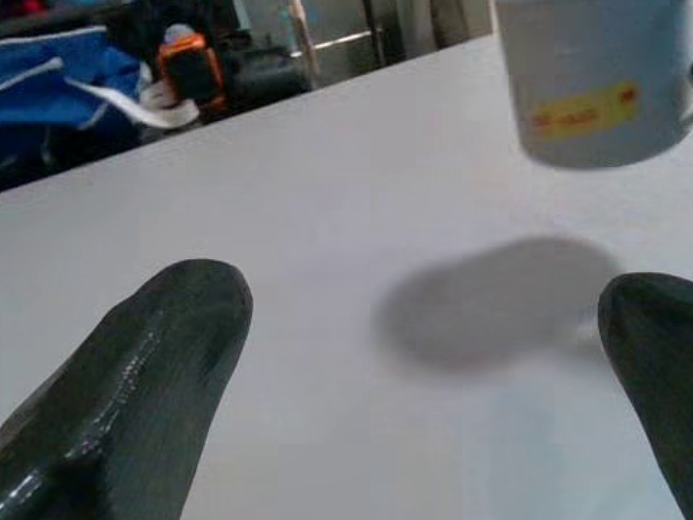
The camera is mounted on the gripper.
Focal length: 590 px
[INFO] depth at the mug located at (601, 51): 22.6 centimeters.
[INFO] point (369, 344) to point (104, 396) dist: 21.9 centimeters.
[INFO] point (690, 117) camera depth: 25.0 centimeters.
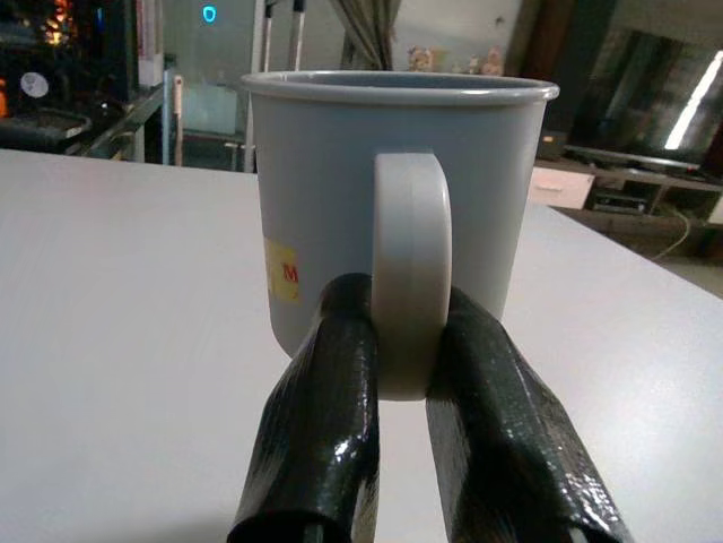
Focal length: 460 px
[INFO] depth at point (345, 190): 10.3 centimeters.
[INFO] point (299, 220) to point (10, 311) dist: 29.3 centimeters.
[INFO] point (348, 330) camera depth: 7.1 centimeters.
